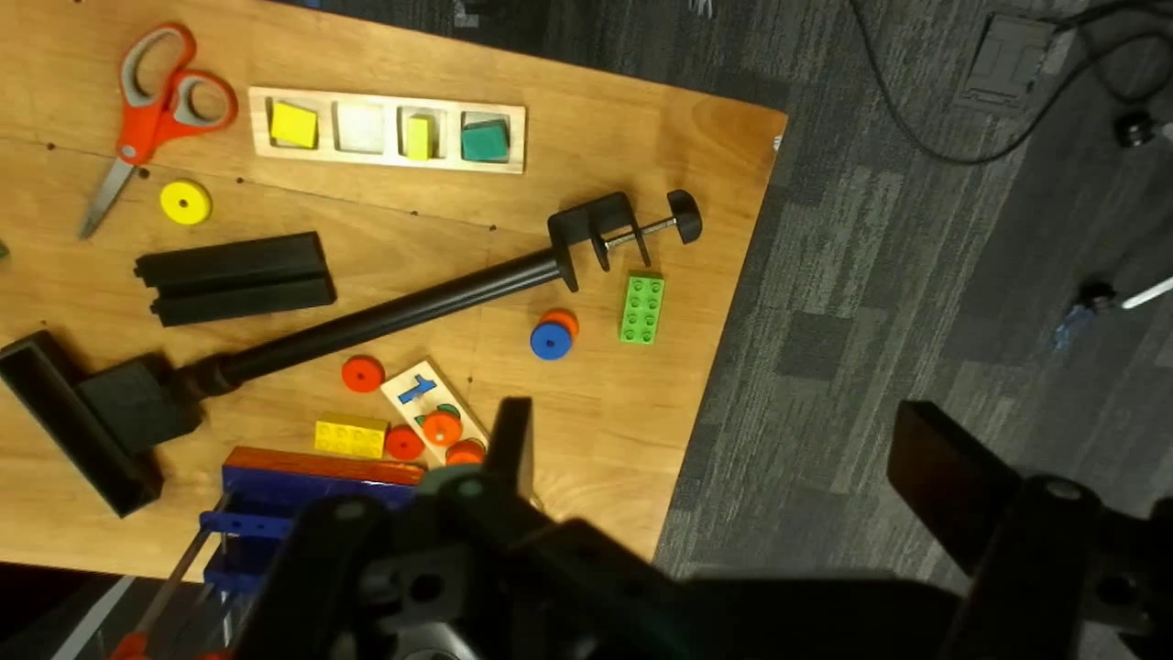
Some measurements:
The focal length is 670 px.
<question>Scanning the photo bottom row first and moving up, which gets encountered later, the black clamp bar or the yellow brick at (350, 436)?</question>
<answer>the black clamp bar</answer>
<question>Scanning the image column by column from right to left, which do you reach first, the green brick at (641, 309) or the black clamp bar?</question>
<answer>the green brick</answer>
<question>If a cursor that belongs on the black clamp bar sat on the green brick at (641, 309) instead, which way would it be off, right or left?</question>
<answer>right</answer>
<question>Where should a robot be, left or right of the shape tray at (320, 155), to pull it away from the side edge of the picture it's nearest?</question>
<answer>right</answer>
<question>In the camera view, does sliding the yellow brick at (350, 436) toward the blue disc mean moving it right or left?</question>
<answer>right</answer>
